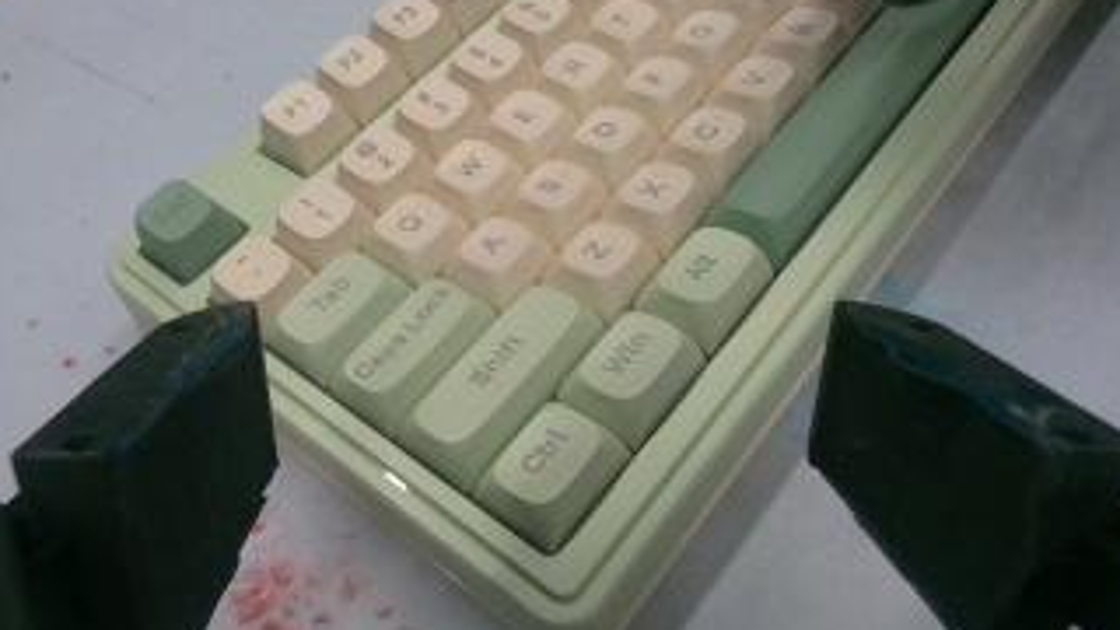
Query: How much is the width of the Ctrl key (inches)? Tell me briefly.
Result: Looks like 0.8in.
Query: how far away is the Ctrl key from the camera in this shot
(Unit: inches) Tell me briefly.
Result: It's about 4.9in away.
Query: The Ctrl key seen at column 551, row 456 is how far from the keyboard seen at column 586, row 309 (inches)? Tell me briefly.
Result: Roughly 1.2in in a straight line.
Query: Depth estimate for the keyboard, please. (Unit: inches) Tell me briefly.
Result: 5.5in or so.
